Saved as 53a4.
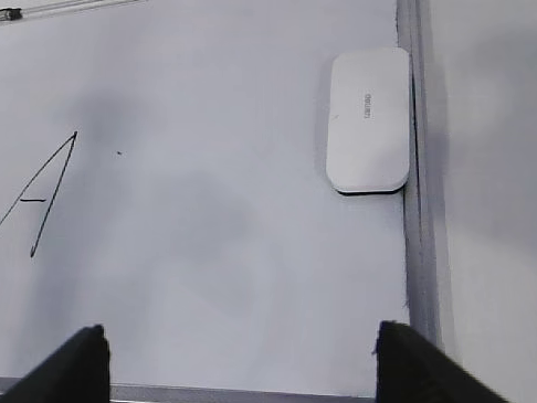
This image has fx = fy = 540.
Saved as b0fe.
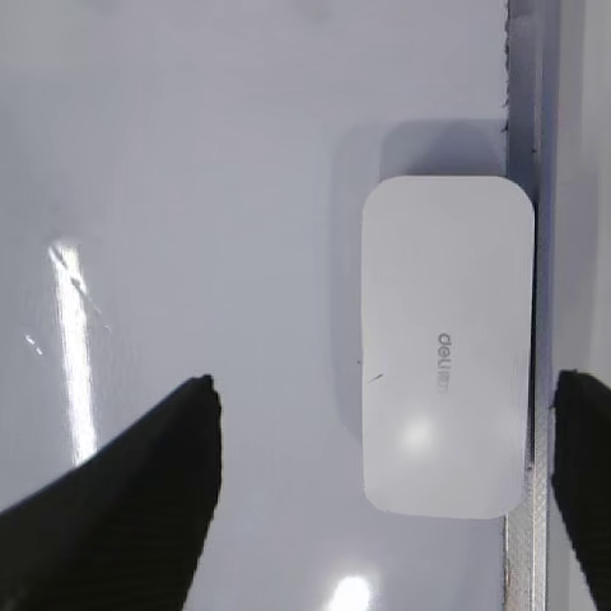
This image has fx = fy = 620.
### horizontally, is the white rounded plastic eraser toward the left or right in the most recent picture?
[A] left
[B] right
B

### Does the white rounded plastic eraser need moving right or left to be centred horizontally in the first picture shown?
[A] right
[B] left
B

